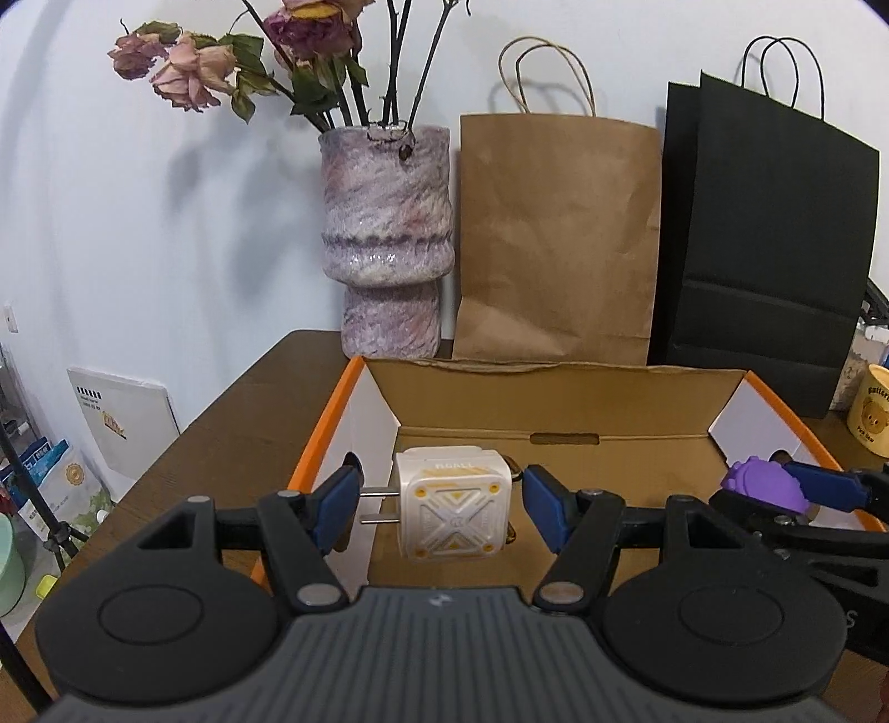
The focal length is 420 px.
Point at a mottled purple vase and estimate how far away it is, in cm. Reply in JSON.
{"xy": [387, 199], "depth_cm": 33.2}
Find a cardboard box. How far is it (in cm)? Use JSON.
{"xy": [646, 435], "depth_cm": 32.3}
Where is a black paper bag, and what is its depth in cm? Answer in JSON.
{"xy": [770, 202], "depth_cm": 27.2}
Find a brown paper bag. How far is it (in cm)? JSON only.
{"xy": [560, 197], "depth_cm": 36.2}
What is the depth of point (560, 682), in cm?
4.0
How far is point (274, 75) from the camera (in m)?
0.320
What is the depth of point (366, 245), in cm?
35.1
